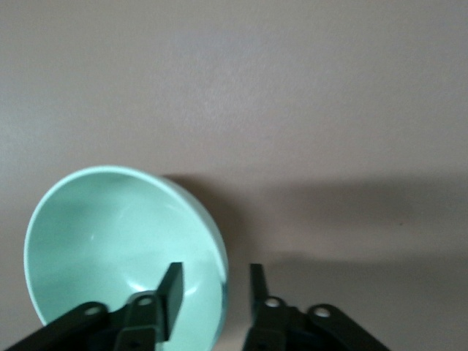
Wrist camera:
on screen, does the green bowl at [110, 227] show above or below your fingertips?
above
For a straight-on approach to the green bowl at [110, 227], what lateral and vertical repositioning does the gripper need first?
left: 8.2 centimeters, up: 1.7 centimeters
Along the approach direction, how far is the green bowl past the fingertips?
about 4.7 centimeters
